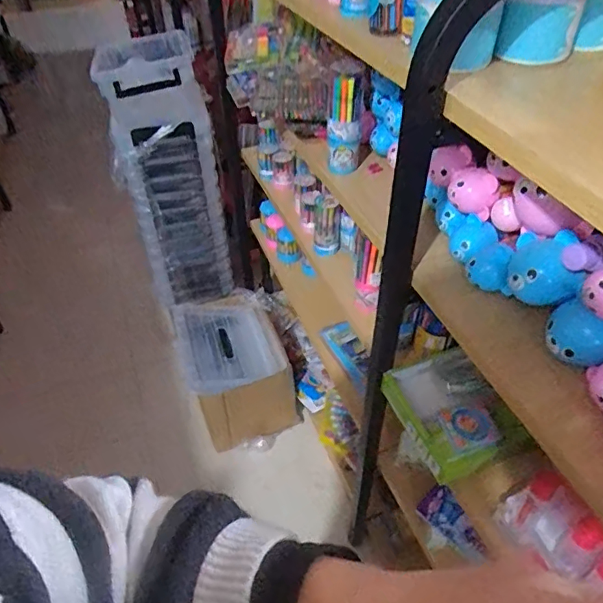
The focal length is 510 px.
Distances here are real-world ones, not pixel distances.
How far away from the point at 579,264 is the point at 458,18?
26.7 centimetres

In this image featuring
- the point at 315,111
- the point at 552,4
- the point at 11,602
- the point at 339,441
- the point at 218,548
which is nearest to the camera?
the point at 11,602

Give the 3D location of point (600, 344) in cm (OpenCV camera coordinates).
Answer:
(31.3, 4.5, 53.2)

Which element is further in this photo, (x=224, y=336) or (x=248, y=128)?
(x=224, y=336)

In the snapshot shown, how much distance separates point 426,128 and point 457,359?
40.9 centimetres

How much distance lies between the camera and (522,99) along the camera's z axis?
55.8 cm

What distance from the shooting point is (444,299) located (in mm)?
662

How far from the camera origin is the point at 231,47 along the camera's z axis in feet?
3.806

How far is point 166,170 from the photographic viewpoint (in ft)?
4.204

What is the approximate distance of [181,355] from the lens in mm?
1590

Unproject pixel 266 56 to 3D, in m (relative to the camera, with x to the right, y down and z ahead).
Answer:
(-0.081, -0.558, 1.159)

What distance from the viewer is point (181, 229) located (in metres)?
1.423

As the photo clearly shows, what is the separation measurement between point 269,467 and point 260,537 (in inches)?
49.52

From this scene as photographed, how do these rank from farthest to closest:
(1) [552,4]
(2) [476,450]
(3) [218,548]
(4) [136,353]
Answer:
(4) [136,353] > (2) [476,450] > (1) [552,4] > (3) [218,548]

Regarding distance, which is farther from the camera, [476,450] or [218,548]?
[476,450]

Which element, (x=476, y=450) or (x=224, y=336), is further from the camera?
(x=224, y=336)

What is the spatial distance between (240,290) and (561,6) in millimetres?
1142

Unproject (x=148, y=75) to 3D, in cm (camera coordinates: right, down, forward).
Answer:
(-36.0, -53.0, 119.4)

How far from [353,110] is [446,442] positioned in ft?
1.708

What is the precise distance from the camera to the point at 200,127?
1.277 m

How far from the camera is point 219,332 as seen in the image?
4.895 feet

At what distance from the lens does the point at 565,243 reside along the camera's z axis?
0.540 meters

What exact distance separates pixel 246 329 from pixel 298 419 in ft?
1.046
